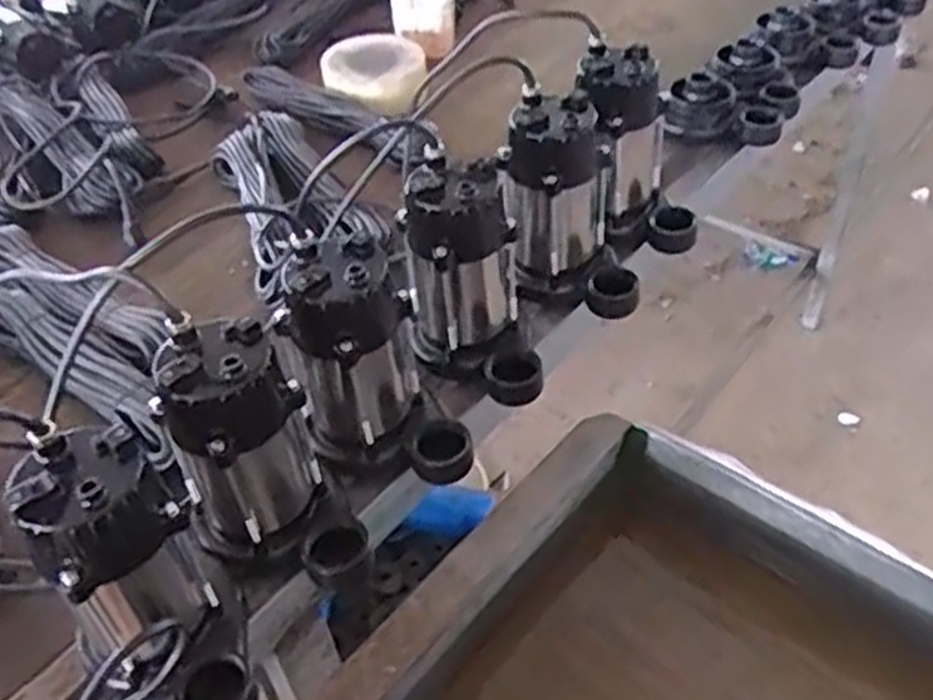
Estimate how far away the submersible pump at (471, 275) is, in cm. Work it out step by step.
Edges: (442, 151), (488, 393)
Actual size ≈ 23.0 cm
Size in the image = sqrt((488 - 442)^2 + (393 - 151)^2) = 246 px
Focal length ≈ 900 px
Depth = focal length * actual size / size in the image = 900 * 23.0 / 246 = 84.1 cm
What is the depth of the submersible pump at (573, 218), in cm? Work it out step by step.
Edges: (573, 91), (604, 316)
Actual size ≈ 23.6 cm
Size in the image = sqrt((604 - 573)^2 + (316 - 91)^2) = 227 px
Depth = focal length * actual size / size in the image = 900 * 23.6 / 227 = 93.6 cm
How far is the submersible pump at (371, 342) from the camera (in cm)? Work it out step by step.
Edges: (314, 238), (423, 480)
Actual size ≈ 22.5 cm
Size in the image = sqrt((423 - 314)^2 + (480 - 238)^2) = 265 px
Depth = focal length * actual size / size in the image = 900 * 22.5 / 265 = 76.4 cm
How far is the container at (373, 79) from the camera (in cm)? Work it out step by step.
Edges: (320, 72), (427, 72)
Actual size ≈ 15.4 cm
Size in the image = 427 - 320 = 107 px
Depth = focal length * actual size / size in the image = 900 * 15.4 / 107 = 129.5 cm
